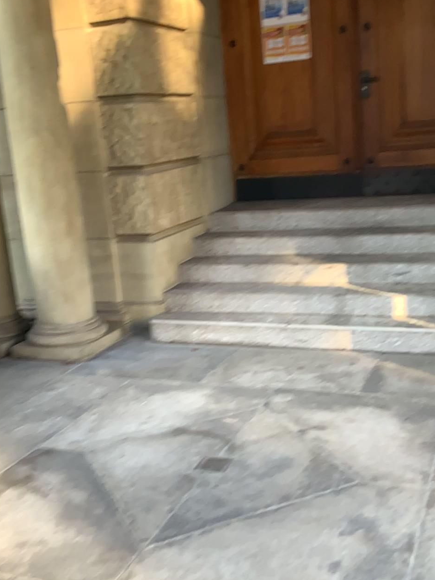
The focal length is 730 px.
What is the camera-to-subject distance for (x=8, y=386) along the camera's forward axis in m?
4.68

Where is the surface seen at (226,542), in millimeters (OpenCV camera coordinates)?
(36, 954, 2764)

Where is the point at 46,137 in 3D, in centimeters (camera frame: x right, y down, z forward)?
(-117, -104, 501)

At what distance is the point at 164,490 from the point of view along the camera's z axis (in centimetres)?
320

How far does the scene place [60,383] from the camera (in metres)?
4.67

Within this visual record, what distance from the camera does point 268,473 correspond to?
3285 millimetres

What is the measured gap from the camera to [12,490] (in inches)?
131

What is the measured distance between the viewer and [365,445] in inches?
137

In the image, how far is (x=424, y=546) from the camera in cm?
264

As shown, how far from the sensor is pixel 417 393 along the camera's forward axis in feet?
13.2

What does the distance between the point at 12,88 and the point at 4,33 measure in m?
0.35

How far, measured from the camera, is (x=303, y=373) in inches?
177

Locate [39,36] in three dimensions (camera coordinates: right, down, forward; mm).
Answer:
(-1190, -1697, 4914)
